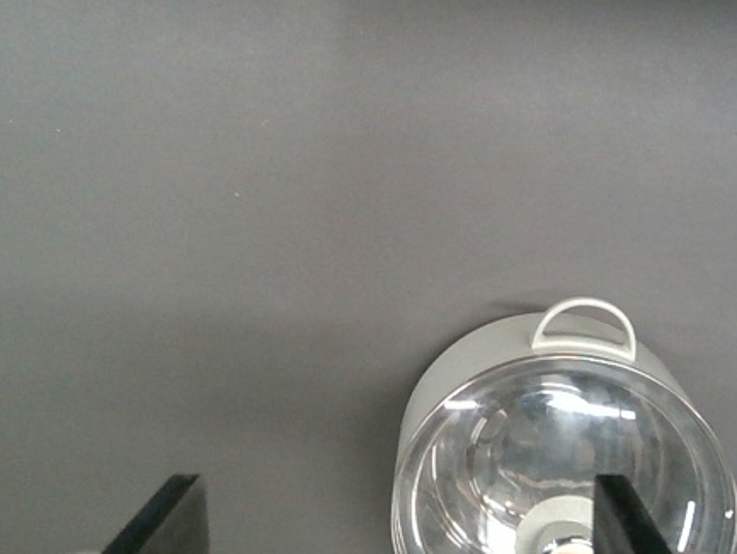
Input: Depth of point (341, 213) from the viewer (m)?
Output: ~0.568 metres
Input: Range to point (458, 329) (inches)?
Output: ~22.5 inches
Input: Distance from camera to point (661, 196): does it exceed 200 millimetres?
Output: yes
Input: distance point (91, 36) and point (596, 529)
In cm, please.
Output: ~57.5 centimetres
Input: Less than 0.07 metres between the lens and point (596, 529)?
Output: no
